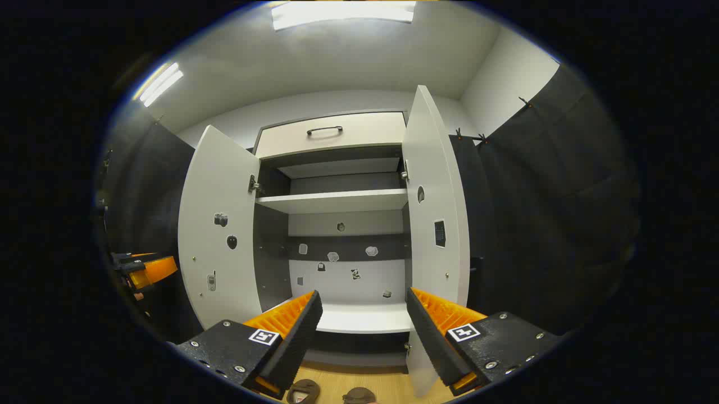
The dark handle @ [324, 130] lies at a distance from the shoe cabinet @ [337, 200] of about 276 millimetres.
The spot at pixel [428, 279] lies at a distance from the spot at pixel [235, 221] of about 500 millimetres.
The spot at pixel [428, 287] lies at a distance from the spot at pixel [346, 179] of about 629 millimetres.
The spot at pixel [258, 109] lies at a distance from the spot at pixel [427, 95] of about 2851 millimetres.
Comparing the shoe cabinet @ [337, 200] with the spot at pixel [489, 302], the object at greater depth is the spot at pixel [489, 302].
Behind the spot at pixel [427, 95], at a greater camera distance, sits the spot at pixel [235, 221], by 160 millimetres.
